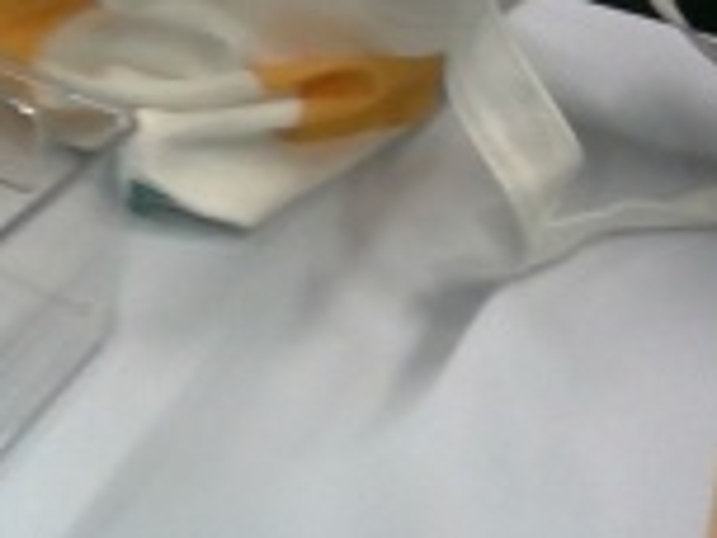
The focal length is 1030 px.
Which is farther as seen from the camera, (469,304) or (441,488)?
(469,304)

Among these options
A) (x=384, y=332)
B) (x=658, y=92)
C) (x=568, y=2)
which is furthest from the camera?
(x=568, y=2)

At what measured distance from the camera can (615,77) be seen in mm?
521

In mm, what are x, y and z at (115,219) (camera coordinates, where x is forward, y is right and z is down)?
(284, -69, -14)

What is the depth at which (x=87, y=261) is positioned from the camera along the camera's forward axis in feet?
0.915

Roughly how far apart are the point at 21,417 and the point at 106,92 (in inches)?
4.97

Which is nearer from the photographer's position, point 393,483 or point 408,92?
point 393,483

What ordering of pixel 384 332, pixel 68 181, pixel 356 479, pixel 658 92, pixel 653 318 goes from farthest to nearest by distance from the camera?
pixel 658 92
pixel 653 318
pixel 384 332
pixel 356 479
pixel 68 181

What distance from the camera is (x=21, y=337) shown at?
0.260m

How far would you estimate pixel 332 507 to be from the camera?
28.7 centimetres

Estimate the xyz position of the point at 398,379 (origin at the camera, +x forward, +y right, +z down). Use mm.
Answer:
(331, 11, 35)

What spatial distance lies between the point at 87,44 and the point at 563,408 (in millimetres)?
201

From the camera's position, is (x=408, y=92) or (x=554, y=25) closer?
(x=408, y=92)

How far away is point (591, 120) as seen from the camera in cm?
48.5

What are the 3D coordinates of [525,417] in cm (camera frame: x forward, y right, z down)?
(32.9, 5.0, 4.5)

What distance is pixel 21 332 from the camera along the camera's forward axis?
10.21 inches

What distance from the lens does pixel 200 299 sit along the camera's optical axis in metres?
0.340

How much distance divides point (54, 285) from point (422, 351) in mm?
129

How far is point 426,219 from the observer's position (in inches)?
15.82

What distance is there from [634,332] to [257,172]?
5.58 inches

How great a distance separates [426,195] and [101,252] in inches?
6.41

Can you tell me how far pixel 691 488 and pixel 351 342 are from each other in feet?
0.353

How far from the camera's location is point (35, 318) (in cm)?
26.4
